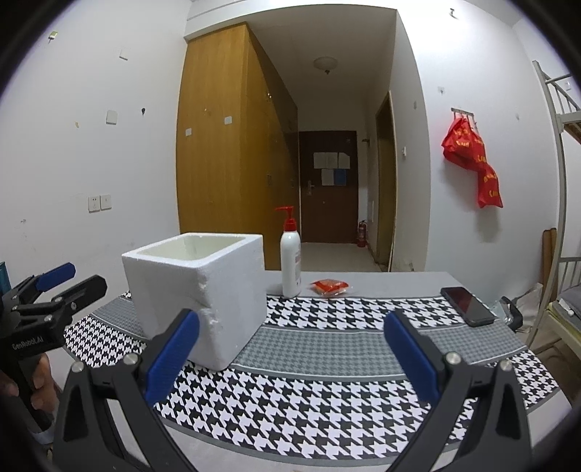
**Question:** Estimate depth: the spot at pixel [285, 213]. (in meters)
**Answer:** Estimated at 2.922 meters.

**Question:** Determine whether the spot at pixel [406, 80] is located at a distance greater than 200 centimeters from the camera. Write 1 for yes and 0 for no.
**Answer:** 0

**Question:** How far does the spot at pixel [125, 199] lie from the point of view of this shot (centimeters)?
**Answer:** Its depth is about 107.9 centimeters.

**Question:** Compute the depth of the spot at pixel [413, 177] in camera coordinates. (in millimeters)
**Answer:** Depth: 1456 millimeters.

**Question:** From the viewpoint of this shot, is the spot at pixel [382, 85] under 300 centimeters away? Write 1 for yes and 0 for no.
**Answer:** 1

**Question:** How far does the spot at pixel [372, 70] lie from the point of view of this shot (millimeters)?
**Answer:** The depth is 1987 millimeters.

